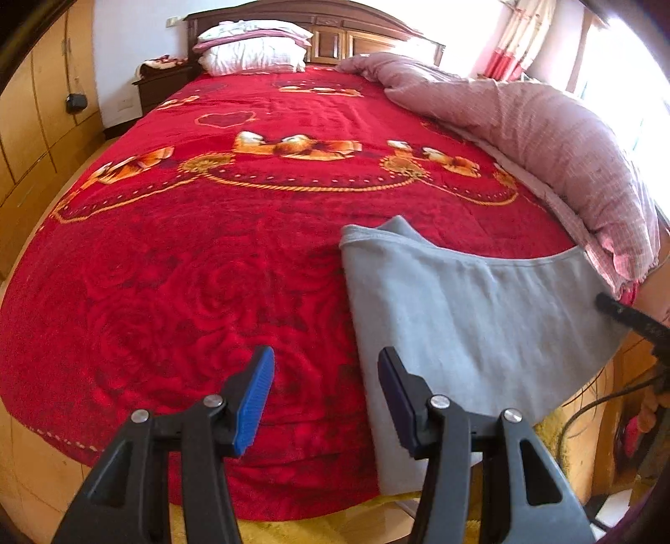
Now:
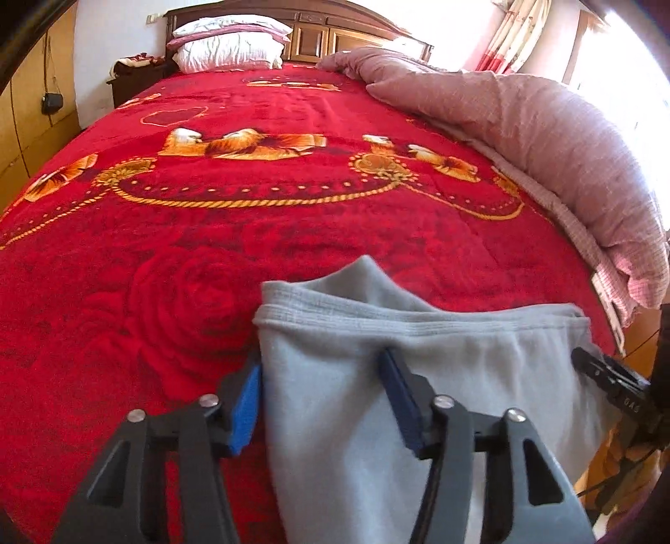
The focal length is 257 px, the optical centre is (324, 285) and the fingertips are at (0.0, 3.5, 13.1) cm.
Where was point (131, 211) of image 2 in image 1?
[230, 190]
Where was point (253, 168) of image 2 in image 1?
[314, 166]
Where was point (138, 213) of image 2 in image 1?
[237, 192]
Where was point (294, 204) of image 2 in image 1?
[349, 191]
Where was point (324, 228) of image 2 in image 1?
[371, 206]
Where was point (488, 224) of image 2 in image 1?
[482, 208]
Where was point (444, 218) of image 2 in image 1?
[448, 202]
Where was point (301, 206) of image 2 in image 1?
[354, 192]
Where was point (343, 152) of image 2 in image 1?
[374, 155]
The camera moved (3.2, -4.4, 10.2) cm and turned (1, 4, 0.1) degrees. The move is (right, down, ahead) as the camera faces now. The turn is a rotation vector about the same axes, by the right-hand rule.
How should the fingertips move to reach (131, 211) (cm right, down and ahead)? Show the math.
Same point in image 1: (230, 190)
Lens distortion: too large to triangulate
Depth by eye ≈ 16.1 cm
Right of the camera ≈ -15.9 cm
Down from the camera ≈ -6.1 cm
Offset = (right, down, depth) - fingertips = (-15.9, -6.1, 16.1) - (0.0, 3.5, 13.1) = (-15.9, -9.6, 3.0) cm
Between the fingers? no
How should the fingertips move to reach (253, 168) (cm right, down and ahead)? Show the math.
Same point in image 1: (314, 166)
Lens distortion: too large to triangulate
Depth by eye ≈ 21.8 cm
Right of the camera ≈ -6.7 cm
Down from the camera ≈ -11.0 cm
Offset = (right, down, depth) - fingertips = (-6.7, -11.0, 21.8) - (0.0, 3.5, 13.1) = (-6.7, -14.5, 8.7) cm
Between the fingers? no
